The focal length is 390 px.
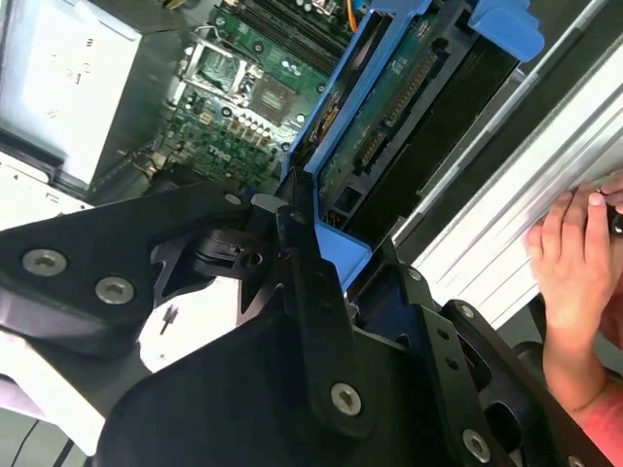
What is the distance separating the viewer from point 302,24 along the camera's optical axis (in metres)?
0.37

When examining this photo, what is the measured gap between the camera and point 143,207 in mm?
89

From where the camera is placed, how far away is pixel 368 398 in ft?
0.21

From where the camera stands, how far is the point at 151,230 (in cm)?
8.4

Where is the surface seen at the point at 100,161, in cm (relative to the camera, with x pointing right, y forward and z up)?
(-16.7, 30.6, 5.6)

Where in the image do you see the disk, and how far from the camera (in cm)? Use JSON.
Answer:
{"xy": [389, 108], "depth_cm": 11.6}

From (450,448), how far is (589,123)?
1.617ft

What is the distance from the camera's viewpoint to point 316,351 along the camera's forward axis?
0.07 metres

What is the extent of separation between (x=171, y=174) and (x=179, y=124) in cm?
8.1

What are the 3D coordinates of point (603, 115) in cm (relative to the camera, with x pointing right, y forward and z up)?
(32.6, 42.4, 13.0)

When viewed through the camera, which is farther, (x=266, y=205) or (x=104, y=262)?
(x=266, y=205)

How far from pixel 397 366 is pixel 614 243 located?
0.51m

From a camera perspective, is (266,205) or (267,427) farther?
(266,205)

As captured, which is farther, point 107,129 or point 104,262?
point 107,129

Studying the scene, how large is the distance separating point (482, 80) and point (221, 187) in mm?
79

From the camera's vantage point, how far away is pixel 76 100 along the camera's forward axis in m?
0.28

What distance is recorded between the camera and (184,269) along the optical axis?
0.10m

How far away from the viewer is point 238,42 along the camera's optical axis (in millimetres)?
383
